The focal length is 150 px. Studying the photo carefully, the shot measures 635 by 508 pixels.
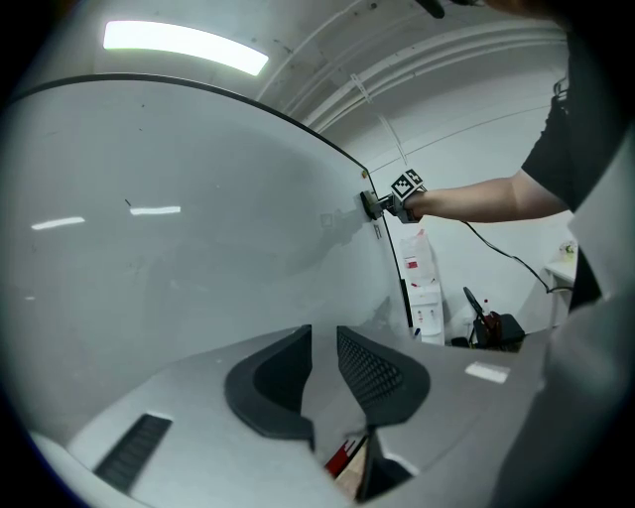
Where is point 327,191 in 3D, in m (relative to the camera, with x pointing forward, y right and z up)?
(0.369, 0.022, 0.156)

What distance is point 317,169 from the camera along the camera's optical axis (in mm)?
357

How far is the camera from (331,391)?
23.1 centimetres

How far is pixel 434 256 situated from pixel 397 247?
1.239 feet

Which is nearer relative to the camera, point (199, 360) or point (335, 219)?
point (199, 360)

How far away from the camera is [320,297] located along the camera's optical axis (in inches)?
10.70

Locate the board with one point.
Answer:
(179, 267)

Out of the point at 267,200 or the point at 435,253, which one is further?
the point at 435,253

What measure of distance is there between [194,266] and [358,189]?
21.71 inches

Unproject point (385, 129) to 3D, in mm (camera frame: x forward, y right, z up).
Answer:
(1362, 763, 1429)

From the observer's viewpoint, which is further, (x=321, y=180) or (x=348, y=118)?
(x=348, y=118)

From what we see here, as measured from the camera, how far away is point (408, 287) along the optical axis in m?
1.301

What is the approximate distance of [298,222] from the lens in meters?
0.270

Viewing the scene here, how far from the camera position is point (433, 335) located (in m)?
1.072

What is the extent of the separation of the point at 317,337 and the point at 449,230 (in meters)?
1.541

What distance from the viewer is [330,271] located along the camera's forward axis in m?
0.310

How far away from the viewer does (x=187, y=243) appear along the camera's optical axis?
13.5 cm
